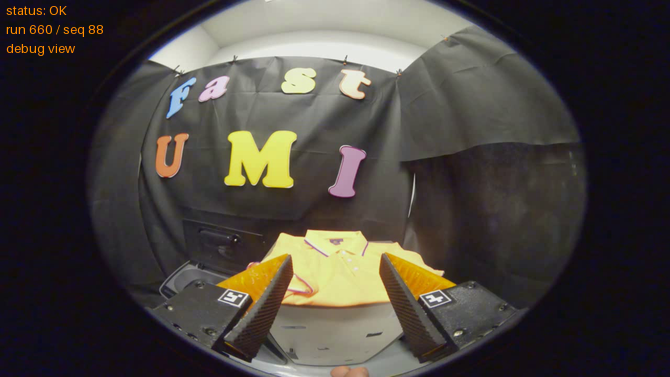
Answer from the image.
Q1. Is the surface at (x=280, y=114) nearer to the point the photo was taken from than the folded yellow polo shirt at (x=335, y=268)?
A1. No

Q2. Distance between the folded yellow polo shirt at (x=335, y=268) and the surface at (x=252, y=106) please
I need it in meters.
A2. 0.93 m

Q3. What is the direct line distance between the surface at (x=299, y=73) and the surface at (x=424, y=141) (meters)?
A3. 0.87 m

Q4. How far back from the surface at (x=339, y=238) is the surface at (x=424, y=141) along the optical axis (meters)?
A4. 0.26 m

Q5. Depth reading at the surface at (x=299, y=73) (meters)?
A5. 0.76 m

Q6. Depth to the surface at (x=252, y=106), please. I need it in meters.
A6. 0.71 m

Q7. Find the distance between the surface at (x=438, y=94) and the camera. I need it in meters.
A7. 0.58 m

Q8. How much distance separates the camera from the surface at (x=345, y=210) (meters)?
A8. 0.87 m

